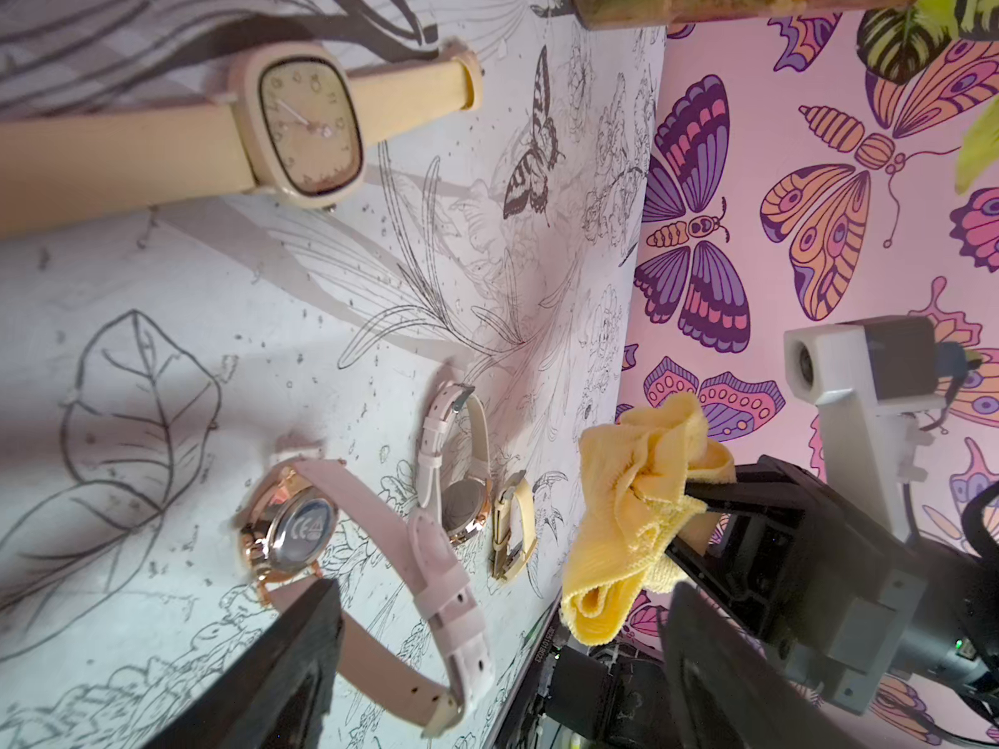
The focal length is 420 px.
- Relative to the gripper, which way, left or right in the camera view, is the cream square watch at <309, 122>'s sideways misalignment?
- Left.
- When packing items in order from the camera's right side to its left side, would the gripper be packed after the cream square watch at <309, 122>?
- No.
